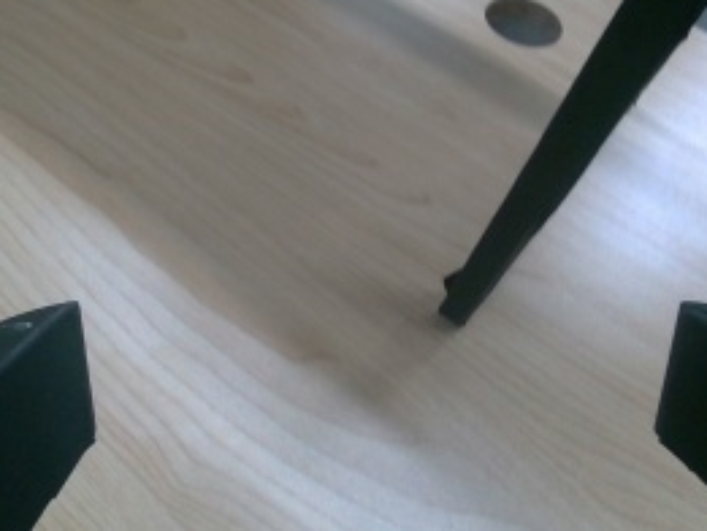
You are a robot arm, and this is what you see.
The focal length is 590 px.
**How much distance separates the camera from the spot at pixel 1,109?**
28.4 centimeters.

**Is the spot at pixel 320,497 at less than 49 centimeters from the camera? Answer yes or no.**
Yes.

**Figure out whether the spot at pixel 1,361 or the spot at pixel 242,31 is nearer the camera.**
The spot at pixel 1,361.

